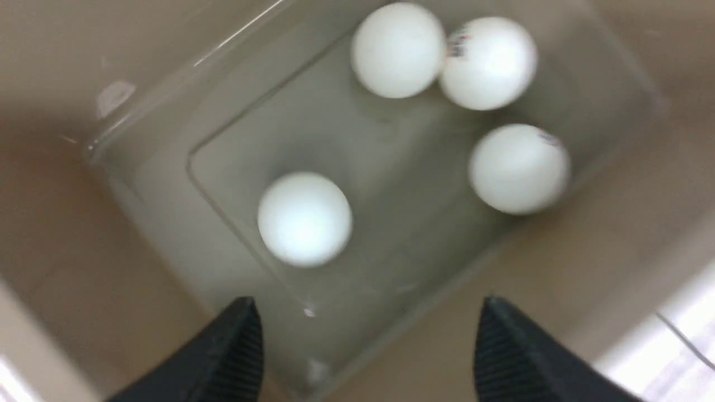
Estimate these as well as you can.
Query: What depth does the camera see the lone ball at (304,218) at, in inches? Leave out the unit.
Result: 7.8
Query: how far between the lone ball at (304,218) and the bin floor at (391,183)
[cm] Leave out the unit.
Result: 5.5
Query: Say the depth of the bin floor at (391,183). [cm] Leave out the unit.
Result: 23.7
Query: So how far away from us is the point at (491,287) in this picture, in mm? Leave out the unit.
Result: 227
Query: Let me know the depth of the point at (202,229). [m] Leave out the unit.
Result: 0.229
